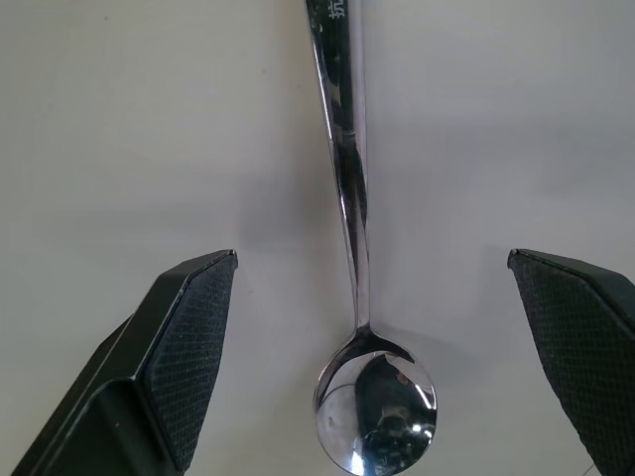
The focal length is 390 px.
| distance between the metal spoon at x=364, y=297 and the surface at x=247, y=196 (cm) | 4.7 |
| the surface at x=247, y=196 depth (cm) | 10.2 |
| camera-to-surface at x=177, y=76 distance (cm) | 8.9 |
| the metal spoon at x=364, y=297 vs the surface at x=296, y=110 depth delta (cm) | 2.6 |
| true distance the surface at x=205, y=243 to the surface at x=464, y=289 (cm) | 8.0 |
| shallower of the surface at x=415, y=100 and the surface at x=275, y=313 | surface at x=415, y=100 |
